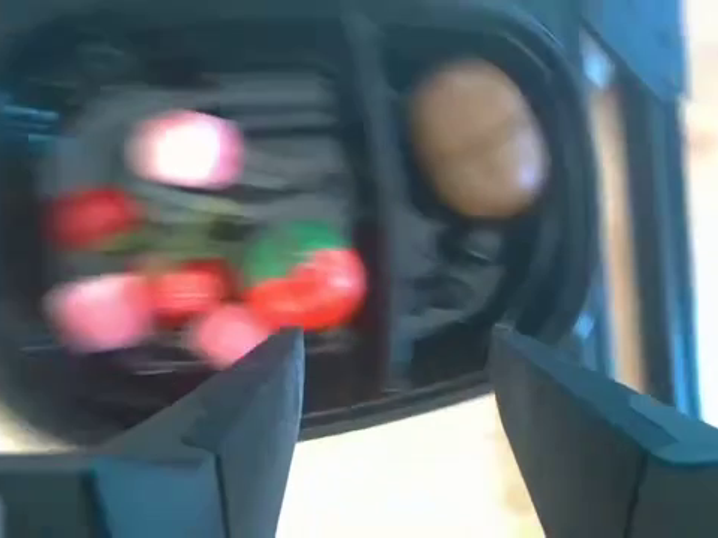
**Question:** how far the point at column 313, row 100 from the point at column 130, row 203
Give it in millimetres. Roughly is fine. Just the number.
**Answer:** 86

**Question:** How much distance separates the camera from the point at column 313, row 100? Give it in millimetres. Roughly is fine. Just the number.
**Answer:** 209

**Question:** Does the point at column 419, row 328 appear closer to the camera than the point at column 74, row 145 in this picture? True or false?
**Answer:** False.

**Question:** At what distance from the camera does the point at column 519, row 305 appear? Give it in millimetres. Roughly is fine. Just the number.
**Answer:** 217

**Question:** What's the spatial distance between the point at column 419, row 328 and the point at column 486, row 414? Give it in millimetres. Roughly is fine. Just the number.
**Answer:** 74

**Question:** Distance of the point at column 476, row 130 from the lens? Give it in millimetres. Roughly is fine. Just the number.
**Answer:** 199

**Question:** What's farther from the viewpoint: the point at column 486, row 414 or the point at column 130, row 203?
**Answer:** point at column 486, row 414

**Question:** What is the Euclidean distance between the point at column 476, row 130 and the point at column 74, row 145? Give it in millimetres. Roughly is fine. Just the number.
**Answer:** 157

